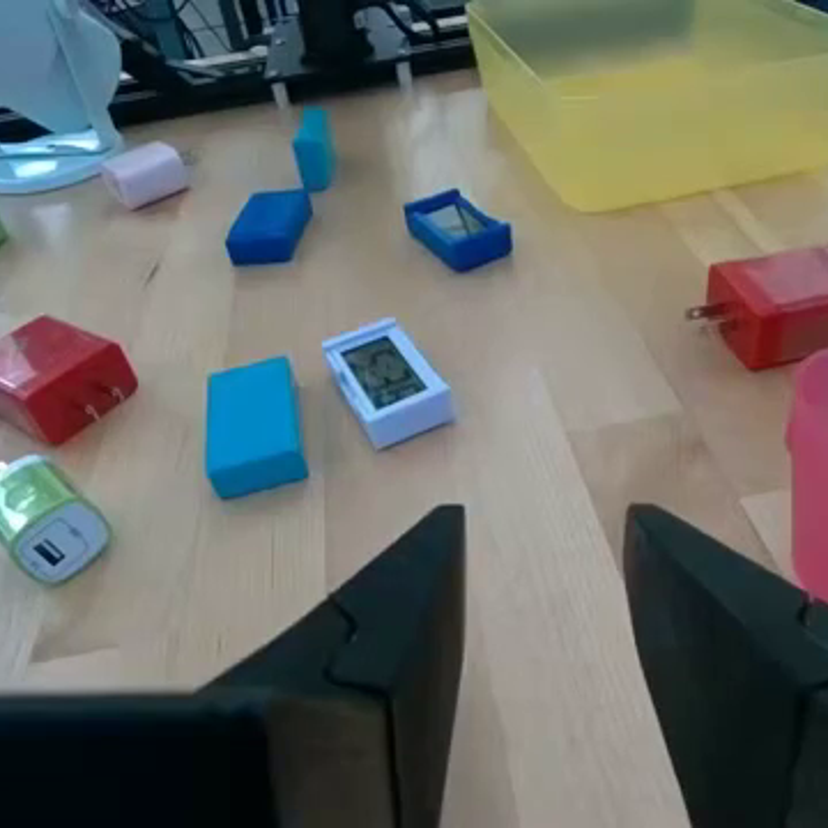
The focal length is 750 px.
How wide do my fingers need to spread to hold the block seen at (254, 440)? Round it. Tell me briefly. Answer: Somewhere near 4cm.
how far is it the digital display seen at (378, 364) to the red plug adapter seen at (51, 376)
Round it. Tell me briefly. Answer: Somewhere around 13cm.
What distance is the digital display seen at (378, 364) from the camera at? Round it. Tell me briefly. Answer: It's roughly 31cm from the lens.
